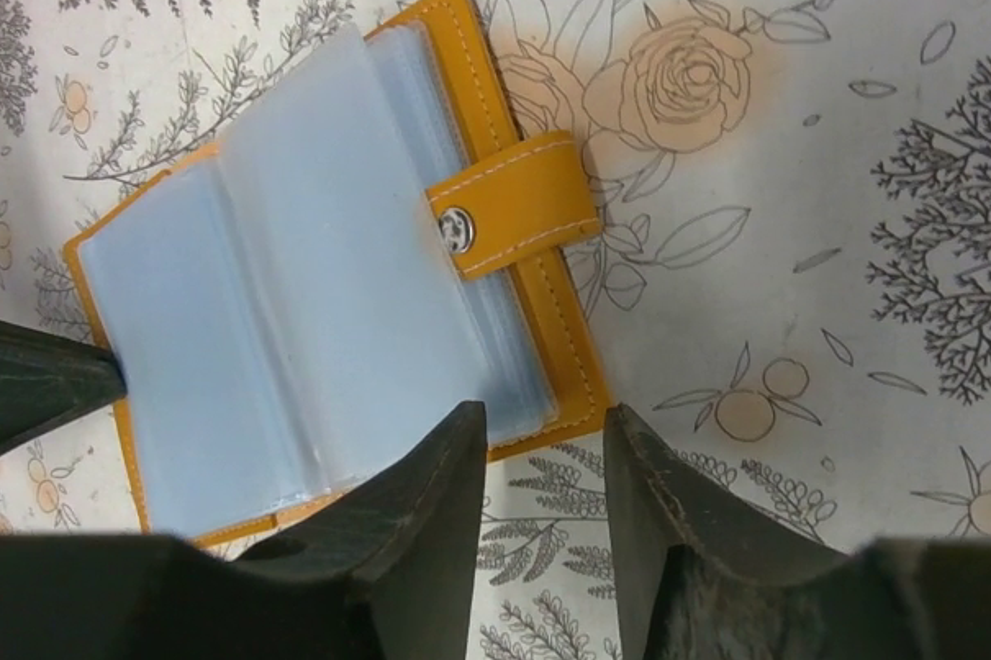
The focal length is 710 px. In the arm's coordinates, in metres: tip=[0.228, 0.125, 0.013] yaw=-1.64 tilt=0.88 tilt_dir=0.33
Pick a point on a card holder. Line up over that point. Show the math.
Card holder: pixel (282, 400)
Spot straight below the gripper: (551, 417)
Offset right in the picture ≈ -0.075 m
Offset up in the picture ≈ -0.001 m
Picture right, in the arm's axes = (cos(yaw), sin(yaw)) = (cos(-1.64), sin(-1.64)) = (-0.069, -0.998)
Picture up, in the arm's axes = (-sin(yaw), cos(yaw)) = (0.998, -0.069)
Move = offset right · picture right + offset up · picture up = -0.075 · (-0.069, -0.998) + (-0.001) · (0.998, -0.069) = (0.004, 0.075) m
New position = tip + move = (0.228, 0.125) + (0.004, 0.075) = (0.232, 0.200) m
Distance to move = √(0.004² + 0.075²) = 0.075 m
Lined up to begin with (within 0.02 m)? 0.075 ≥ 0.02, so no
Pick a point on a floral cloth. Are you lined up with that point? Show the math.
Floral cloth: pixel (900, 122)
Spot straight below the gripper: (551, 417)
Offset right in the picture ≈ 0.065 m
Offset up in the picture ≈ 0.057 m
Picture right, in the arm's axes = (cos(yaw), sin(yaw)) = (cos(-1.64), sin(-1.64)) = (-0.069, -0.998)
Picture up, in the arm's axes = (-sin(yaw), cos(yaw)) = (0.998, -0.069)
Move = offset right · picture right + offset up · picture up = 0.065 · (-0.069, -0.998) + 0.057 · (0.998, -0.069) = (0.052, -0.069) m
New position = tip + move = (0.228, 0.125) + (0.052, -0.069) = (0.280, 0.056) m
Distance to move = √(0.052² + (-0.069)²) = 0.086 m
Lined up (within 0.02 m)? 0.086 ≥ 0.02, so no
